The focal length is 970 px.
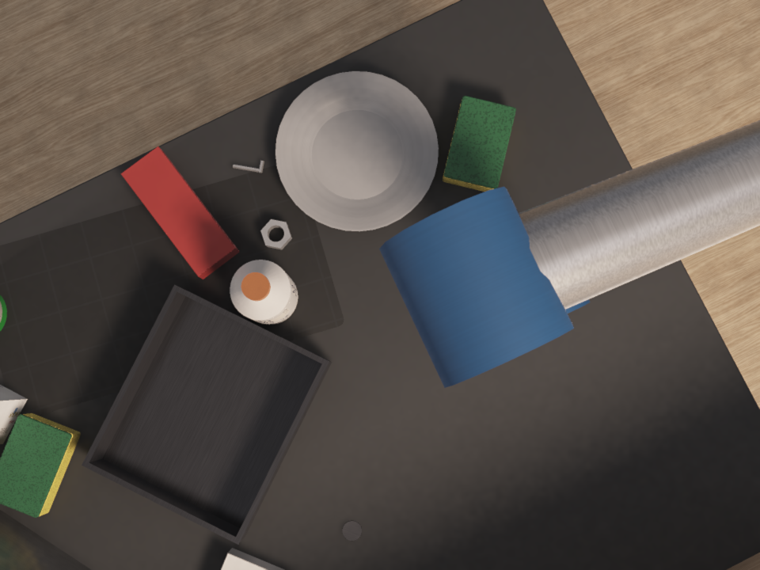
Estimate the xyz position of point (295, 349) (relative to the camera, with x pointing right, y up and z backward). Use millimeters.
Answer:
(-97, -74, -1118)

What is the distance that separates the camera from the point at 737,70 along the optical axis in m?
2.05

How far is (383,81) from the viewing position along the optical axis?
1182 millimetres

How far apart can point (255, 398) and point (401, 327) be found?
7.70 inches

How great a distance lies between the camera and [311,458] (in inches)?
45.81

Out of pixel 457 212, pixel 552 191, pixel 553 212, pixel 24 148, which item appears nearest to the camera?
pixel 457 212

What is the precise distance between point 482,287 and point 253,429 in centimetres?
65.9

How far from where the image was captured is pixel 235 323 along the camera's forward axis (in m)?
1.18

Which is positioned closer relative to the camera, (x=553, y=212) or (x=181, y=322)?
(x=553, y=212)

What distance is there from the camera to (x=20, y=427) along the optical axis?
1.13 m

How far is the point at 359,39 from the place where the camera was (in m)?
2.06

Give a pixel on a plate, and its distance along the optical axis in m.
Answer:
[356, 151], 1.193 m

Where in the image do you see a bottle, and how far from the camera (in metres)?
(264, 292), 1.037 metres

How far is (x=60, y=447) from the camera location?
112.5 cm

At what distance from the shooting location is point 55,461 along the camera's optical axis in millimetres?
1124

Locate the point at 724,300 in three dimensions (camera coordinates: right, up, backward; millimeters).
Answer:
(711, -32, -2007)

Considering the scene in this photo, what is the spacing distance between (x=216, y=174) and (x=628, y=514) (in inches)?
25.32

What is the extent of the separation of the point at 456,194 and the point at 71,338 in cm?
49.8

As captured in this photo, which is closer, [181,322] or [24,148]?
[181,322]
